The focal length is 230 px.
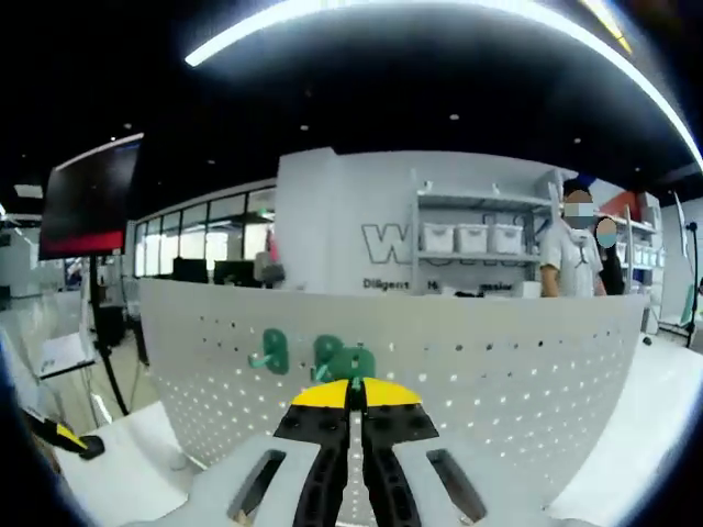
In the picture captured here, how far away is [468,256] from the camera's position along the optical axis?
74.55 inches

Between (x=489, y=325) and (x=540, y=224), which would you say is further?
(x=540, y=224)

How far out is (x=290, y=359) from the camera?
0.631 feet

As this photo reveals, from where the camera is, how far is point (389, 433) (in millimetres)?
61

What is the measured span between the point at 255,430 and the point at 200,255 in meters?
4.718

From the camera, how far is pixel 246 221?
3.623 meters

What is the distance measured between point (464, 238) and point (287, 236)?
1964 mm

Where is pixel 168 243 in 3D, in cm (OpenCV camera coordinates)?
(-421.8, -64.3, 397.7)

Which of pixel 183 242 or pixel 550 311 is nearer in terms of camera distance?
pixel 550 311

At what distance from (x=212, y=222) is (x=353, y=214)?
2.941m

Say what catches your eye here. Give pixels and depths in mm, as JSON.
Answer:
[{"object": "perforated mounting plate", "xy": [527, 373], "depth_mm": 148}]

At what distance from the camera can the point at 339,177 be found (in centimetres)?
277.2

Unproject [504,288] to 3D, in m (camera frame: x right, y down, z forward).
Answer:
(1.737, 0.193, 2.323)

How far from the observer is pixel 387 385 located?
0.327 feet

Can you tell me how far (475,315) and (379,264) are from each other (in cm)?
253.8

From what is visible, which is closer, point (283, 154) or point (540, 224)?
point (540, 224)

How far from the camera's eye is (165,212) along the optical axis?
4.127m

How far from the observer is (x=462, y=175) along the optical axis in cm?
242.9
